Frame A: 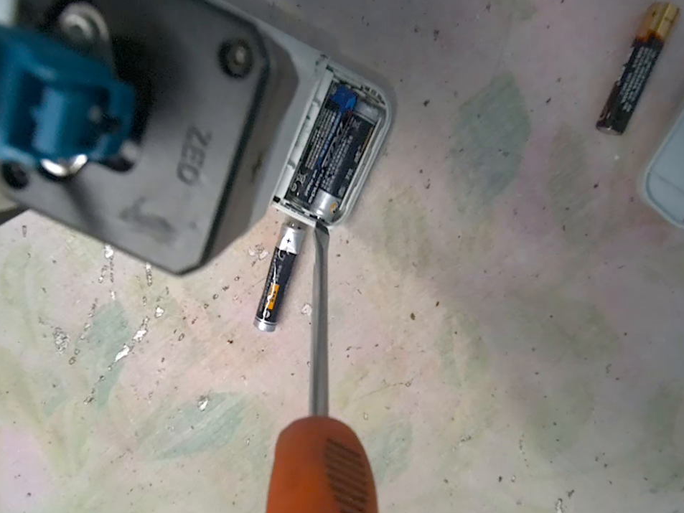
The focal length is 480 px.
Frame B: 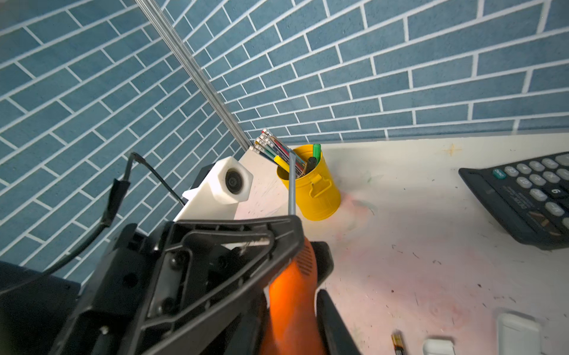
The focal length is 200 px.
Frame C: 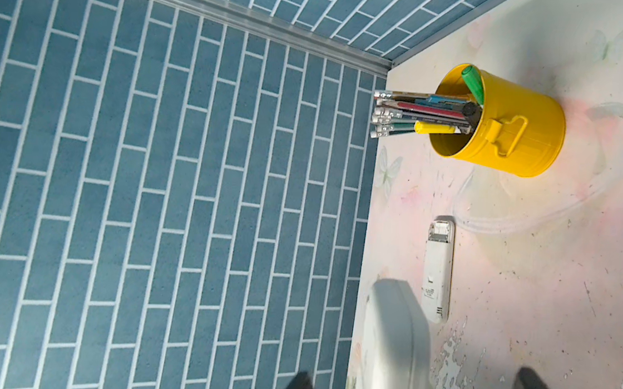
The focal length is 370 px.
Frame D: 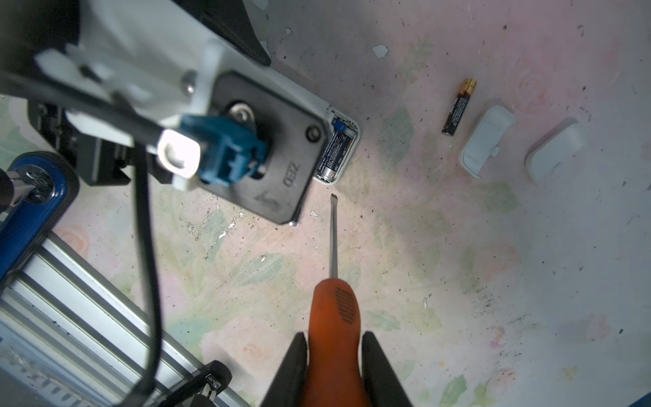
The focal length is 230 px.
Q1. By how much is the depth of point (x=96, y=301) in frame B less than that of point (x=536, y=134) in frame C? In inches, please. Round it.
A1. 10

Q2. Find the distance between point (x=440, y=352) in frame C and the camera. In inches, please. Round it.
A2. 20

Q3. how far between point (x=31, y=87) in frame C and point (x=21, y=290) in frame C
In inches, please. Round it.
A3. 12

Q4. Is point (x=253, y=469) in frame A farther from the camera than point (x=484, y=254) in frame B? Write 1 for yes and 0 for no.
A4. 0

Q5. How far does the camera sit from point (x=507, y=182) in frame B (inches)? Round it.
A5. 11

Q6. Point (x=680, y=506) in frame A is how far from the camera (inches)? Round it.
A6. 9

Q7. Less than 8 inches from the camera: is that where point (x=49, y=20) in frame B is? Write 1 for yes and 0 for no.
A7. 0

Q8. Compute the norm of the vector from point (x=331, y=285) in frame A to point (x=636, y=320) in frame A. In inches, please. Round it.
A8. 5

